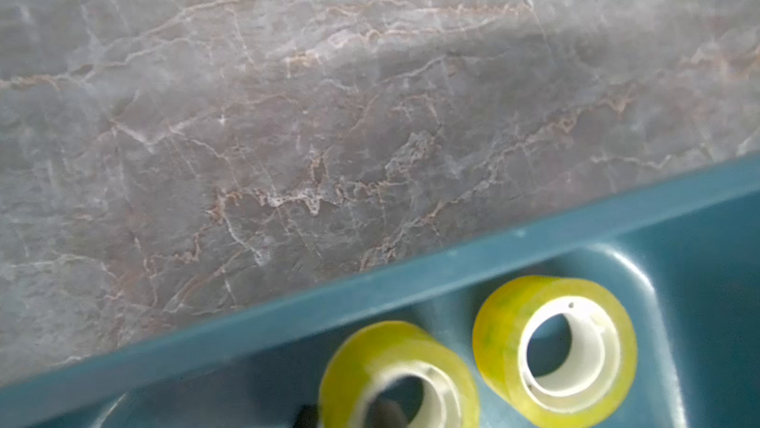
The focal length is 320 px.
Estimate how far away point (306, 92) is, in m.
0.112
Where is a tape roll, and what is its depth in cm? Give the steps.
Position in the image: (568, 399)
Opposite edges: (510, 404), (605, 289)
Size in pixels = √((605 − 510)² + (404 − 289)²) = 149 px
True size ≈ 4.7 cm
Distance from the camera = focal length × true size ÷ size in pixels = 320 × 4.7 ÷ 149 = 10.1 cm
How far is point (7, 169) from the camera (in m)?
0.103
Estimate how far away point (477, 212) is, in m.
0.120
